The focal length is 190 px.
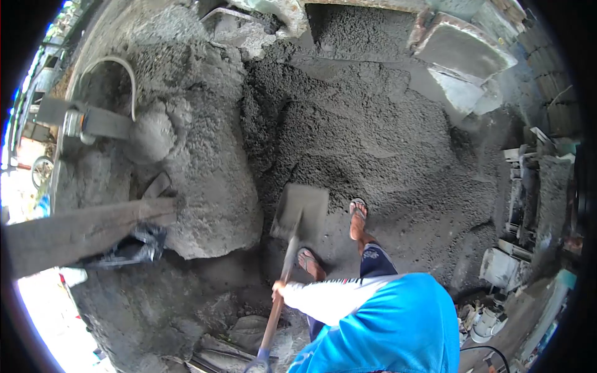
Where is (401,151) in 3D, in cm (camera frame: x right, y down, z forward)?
(57.3, -20.1, 91.4)

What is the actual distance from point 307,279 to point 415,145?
3.445ft

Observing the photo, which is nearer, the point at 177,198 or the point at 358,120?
the point at 177,198

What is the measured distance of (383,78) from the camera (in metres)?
0.670

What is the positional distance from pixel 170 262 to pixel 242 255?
49.2cm

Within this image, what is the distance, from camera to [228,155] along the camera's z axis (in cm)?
76.9

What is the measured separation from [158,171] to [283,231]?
60.6 centimetres

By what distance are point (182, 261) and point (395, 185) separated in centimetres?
136.0

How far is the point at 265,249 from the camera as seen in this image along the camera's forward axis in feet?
4.158

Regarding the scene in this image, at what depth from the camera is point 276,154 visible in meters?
1.012

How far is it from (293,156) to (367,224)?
64.6cm

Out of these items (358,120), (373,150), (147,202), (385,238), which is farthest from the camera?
(385,238)

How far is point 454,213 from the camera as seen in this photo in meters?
1.037

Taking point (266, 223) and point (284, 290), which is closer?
point (284, 290)

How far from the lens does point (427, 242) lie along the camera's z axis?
1106mm

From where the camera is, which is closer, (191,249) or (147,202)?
(147,202)

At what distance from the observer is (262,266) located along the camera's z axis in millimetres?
1247

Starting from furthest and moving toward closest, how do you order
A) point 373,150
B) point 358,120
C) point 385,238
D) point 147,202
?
point 385,238, point 373,150, point 358,120, point 147,202

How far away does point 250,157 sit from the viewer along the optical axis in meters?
0.914

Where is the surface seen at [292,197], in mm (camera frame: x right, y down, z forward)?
(-18, 47, 931)

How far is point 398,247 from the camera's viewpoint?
115.3cm

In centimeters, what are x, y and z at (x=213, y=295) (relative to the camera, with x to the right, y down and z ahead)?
(-54.6, 71.1, 103.6)

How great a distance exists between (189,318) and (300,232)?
2.937ft
